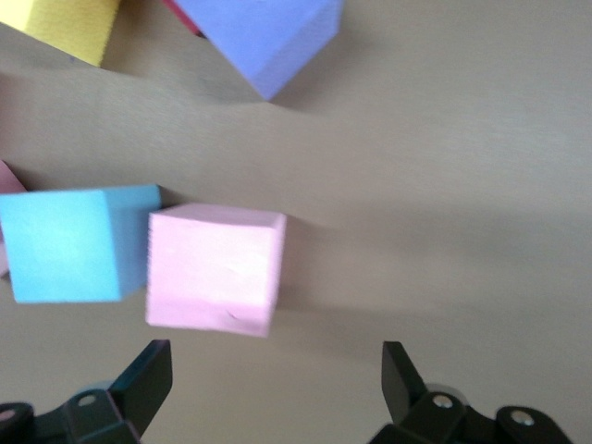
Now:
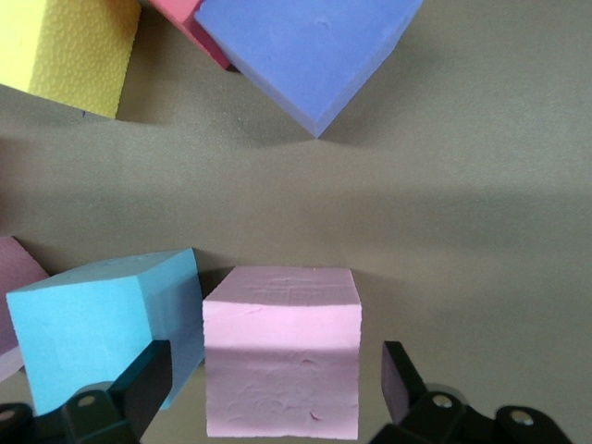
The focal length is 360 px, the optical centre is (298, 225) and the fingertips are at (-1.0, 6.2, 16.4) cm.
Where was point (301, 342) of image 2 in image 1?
[225, 254]
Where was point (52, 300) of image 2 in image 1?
[33, 203]
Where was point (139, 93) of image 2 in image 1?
[121, 47]
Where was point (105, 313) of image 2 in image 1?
[75, 217]
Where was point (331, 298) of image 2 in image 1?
[254, 222]
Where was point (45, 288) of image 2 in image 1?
[27, 193]
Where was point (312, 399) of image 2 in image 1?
[231, 301]
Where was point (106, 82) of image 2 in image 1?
[93, 34]
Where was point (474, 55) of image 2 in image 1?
[402, 43]
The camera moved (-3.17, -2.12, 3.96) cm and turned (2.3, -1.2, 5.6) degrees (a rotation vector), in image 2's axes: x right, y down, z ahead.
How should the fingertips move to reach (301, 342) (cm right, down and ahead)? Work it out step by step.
Match in image 1: (225, 254)
Lens distortion: small
Without the rotation = (225, 254) rotated by (-2.3, 1.2, -5.6) degrees = (236, 275)
Shift in y = 275 - 342 = -67 px
Pixels from centre = 275 - 225 = 50 px
Depth = (focal length * move down - pixels from centre * move ahead) / shift = (360 * (-2.12) - 50 * 3.96) / (-67) = (-763.2 - 198) / (-67) = -961.2 / (-67) = 14.3 cm
Right of the camera = (x - centre x) * depth / focal length = (301 - 298) * 14.3 / 360 = 0.1 cm
Down from the camera = (y - centre y) * depth / focal length = (342 - 225) * 14.3 / 360 = 4.6 cm
Offset = (right, down, depth) - fingertips = (0.1, 4.6, 14.3) - (-1.0, 6.2, 16.4) = (1.1, -1.6, -2.1) cm
Would the fingertips close on that exact spot? maybe
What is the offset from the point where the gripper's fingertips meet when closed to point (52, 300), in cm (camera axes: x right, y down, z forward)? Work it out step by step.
Match in image 1: (33, 203)
Lens distortion: small
Without the rotation = (33, 203) rotated by (-2.3, 1.2, -5.6) degrees = (44, 243)
Shift in y = 243 - 300 = -57 px
Pixels from centre = 243 - 225 = 18 px
Depth = (focal length * move down - pixels from centre * move ahead) / shift = (360 * (-2.12) - 18 * 3.96) / (-57) = (-763.2 - 71.28) / (-57) = -834.48 / (-57) = 14.6 cm
Right of the camera = (x - centre x) * depth / focal length = (52 - 298) * 14.6 / 360 = -10.0 cm
Down from the camera = (y - centre y) * depth / focal length = (300 - 225) * 14.6 / 360 = 3.0 cm
Offset = (right, down, depth) - fingertips = (-10.0, 3.0, 14.6) - (-1.0, 6.2, 16.4) = (-9.0, -3.2, -1.8) cm
Would the fingertips close on that exact spot? no
